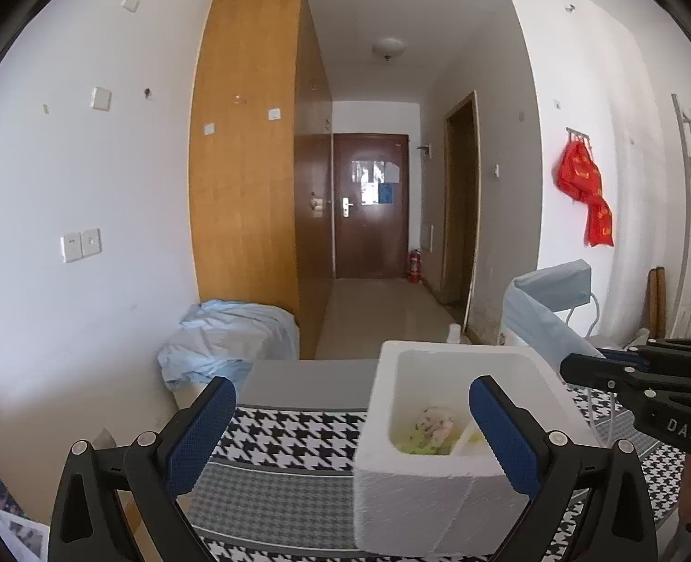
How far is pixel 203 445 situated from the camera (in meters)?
0.075

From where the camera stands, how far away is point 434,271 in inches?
126.11

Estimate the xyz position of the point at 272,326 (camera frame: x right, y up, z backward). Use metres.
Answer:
(-0.340, -0.211, -1.276)

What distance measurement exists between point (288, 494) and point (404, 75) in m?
3.454

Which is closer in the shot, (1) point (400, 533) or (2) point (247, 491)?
(1) point (400, 533)

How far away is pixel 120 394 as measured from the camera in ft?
2.444

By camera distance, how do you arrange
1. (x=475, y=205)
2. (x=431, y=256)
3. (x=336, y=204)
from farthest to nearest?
(x=336, y=204)
(x=431, y=256)
(x=475, y=205)

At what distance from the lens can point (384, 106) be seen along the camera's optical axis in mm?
3382

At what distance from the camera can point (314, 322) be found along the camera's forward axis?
2046 mm

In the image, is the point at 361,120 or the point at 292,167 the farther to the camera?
the point at 361,120

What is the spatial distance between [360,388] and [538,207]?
1369 mm

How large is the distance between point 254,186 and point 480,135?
167.5cm

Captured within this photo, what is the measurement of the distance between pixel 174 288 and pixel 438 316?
2.312 meters

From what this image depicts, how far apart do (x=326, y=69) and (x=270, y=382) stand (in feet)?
10.148

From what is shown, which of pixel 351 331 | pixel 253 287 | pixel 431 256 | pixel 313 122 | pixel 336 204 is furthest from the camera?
pixel 336 204

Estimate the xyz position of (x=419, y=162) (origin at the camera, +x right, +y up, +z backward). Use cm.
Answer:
(101.3, 164.4, -357.4)

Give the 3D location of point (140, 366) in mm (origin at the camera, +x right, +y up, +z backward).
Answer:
(-845, -337, -896)

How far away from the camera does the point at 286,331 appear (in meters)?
1.333

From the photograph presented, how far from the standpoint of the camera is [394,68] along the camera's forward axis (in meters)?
2.323

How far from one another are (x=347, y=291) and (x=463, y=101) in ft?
8.199

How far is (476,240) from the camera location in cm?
203.8

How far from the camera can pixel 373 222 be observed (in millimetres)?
3807

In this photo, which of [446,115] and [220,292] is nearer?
[220,292]
